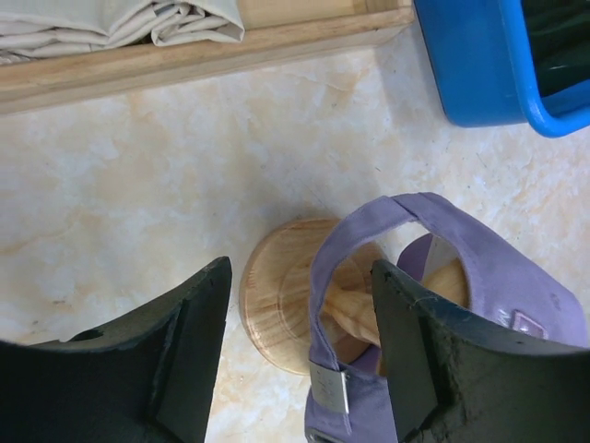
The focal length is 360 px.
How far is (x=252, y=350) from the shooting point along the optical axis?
13.58 inches

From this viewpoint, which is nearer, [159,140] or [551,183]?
[159,140]

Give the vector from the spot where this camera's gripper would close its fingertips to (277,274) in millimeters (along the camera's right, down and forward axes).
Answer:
(-21, 29, 179)

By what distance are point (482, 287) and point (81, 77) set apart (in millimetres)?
276

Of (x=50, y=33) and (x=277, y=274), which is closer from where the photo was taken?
(x=50, y=33)

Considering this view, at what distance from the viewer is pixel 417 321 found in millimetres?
91

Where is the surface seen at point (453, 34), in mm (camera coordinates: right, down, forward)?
(153, -187, 357)

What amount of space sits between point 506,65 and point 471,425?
33.2 cm

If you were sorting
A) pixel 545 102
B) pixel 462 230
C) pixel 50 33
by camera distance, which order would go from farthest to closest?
pixel 545 102 → pixel 50 33 → pixel 462 230

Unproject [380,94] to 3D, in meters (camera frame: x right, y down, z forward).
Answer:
(0.087, -0.138, 0.388)

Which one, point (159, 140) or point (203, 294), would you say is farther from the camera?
point (159, 140)

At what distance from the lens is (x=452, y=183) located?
428 millimetres

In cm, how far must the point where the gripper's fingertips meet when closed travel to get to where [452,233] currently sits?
7.9

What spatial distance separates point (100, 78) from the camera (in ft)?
0.837

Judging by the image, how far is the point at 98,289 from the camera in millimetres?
295

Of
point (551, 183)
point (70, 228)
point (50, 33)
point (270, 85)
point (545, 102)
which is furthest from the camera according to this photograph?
point (551, 183)

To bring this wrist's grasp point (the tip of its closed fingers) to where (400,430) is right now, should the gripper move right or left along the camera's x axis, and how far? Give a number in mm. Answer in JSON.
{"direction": "right", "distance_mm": 29}

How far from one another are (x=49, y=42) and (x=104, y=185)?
10.6 centimetres

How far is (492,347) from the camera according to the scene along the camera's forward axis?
0.203 feet

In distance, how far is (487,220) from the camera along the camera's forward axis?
1.478 ft

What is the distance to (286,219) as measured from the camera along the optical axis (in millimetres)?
353

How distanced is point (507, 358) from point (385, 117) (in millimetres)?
371

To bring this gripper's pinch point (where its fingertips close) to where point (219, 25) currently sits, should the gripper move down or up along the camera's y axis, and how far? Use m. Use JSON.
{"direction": "up", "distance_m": 0.159}

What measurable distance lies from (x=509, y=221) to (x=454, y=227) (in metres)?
0.346

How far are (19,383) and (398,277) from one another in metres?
0.100

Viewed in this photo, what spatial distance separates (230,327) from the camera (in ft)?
1.104

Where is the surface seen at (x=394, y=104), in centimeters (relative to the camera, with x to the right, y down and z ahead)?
(10.4, -12.9, 39.5)
